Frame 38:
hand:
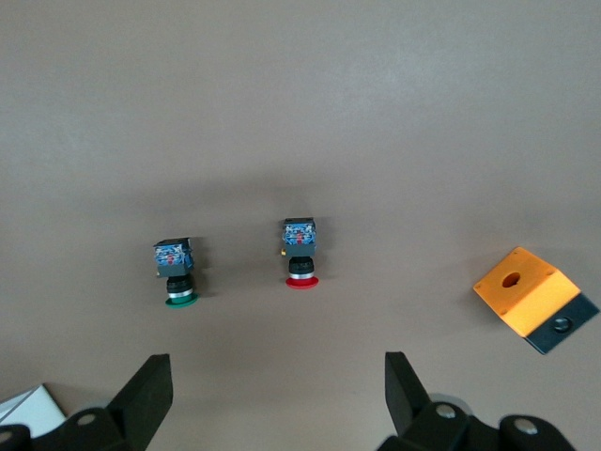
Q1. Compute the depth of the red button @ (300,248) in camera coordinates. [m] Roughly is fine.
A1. roughly 0.40 m

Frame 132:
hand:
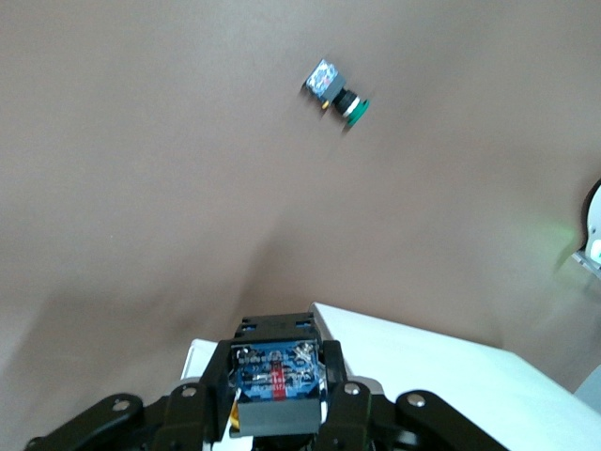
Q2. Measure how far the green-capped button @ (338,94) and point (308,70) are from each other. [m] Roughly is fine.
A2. roughly 0.05 m

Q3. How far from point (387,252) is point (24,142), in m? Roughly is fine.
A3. roughly 0.46 m

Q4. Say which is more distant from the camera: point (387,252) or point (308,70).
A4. point (387,252)

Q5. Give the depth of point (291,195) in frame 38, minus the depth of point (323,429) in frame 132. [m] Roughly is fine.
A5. 0.33 m

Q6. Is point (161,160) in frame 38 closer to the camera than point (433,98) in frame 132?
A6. yep

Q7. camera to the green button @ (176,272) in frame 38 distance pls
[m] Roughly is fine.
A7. roughly 0.42 m

